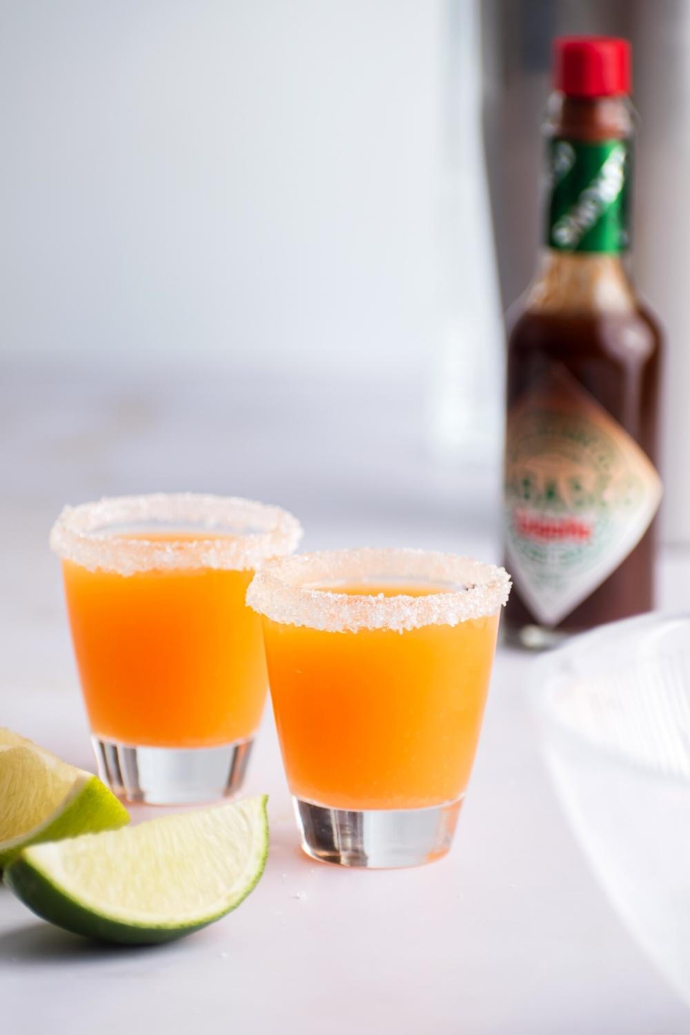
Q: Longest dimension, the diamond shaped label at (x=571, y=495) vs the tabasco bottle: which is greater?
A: The tabasco bottle is larger.
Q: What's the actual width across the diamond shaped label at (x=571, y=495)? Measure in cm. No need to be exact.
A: Close to 4 cm.
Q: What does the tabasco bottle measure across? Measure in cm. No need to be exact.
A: Close to 4 cm.
